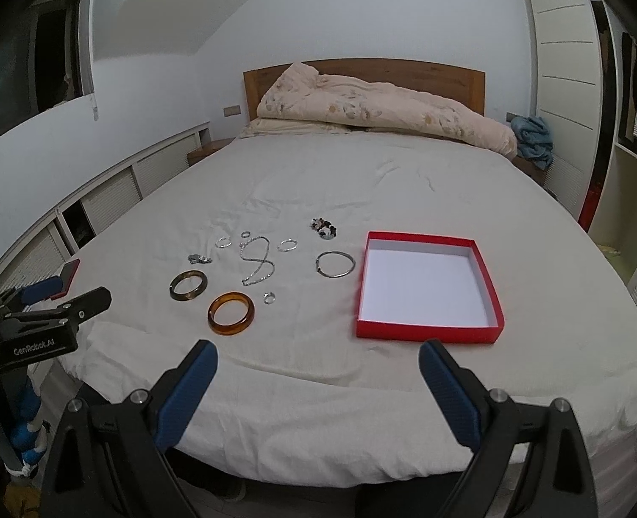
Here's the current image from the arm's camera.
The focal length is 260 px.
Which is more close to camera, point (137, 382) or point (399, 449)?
Point (399, 449).

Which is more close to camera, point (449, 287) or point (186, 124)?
Point (449, 287).

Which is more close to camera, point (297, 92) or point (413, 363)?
Point (413, 363).

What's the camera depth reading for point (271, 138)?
55.1 inches.

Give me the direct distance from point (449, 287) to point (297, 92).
61.6 inches.

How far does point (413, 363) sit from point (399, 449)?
4.4 inches.

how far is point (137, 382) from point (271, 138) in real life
56.5 inches.

